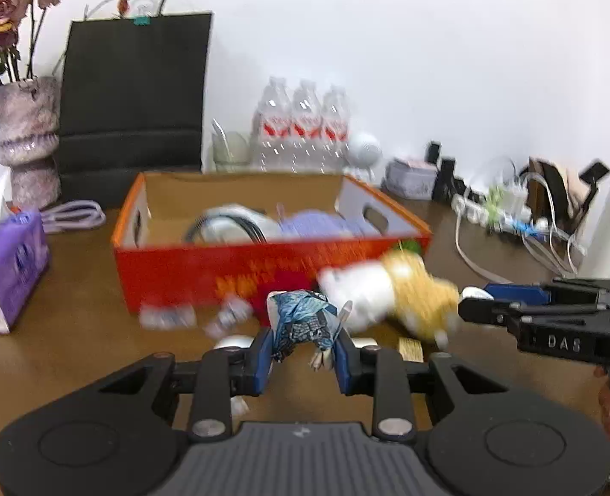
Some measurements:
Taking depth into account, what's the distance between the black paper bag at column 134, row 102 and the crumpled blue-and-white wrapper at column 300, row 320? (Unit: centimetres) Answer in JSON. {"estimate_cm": 46.4}
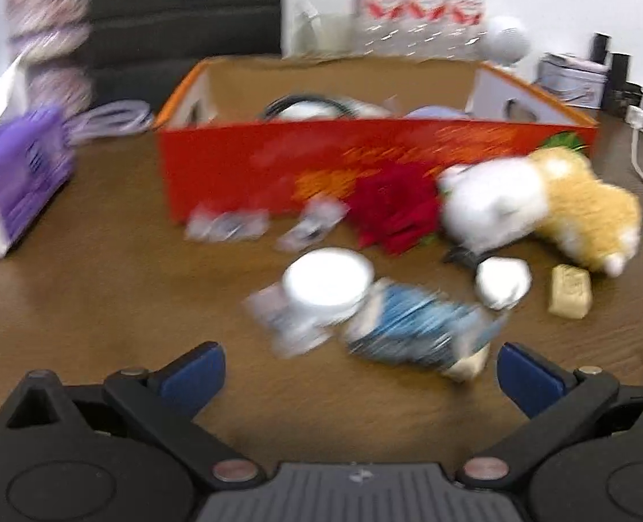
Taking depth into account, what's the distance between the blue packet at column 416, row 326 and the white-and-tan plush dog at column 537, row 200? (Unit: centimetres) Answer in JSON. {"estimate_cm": 12.6}
